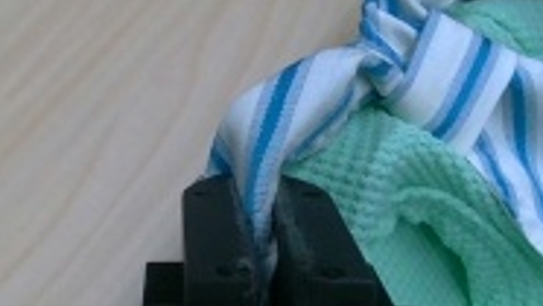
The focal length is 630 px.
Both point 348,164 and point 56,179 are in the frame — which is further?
point 56,179

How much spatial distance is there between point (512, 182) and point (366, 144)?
2.5 cm

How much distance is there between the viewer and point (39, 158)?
0.746 ft

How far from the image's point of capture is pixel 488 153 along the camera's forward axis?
107 mm

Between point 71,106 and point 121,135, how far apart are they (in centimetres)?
2.7

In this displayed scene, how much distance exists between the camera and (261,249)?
0.096 meters

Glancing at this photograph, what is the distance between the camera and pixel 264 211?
0.098 metres

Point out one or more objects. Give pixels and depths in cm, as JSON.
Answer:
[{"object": "striped collar", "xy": [278, 118], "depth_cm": 9.9}, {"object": "green fabric", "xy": [515, 278], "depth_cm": 12.2}]

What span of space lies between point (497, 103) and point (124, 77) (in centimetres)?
17.4

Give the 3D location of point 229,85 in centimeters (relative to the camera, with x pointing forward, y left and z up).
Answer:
(24.4, 1.7, 2.6)

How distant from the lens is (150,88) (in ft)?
0.804

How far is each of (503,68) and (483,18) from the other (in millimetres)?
49

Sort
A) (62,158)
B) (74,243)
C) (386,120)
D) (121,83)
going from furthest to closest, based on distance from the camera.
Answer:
(121,83) > (62,158) > (74,243) > (386,120)

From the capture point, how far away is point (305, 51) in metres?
0.253

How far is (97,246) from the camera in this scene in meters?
0.204

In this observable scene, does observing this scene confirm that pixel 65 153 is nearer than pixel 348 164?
No

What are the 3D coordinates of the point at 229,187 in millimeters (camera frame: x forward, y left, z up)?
(106, 7, -6)

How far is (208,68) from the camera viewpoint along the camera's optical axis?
0.250 m
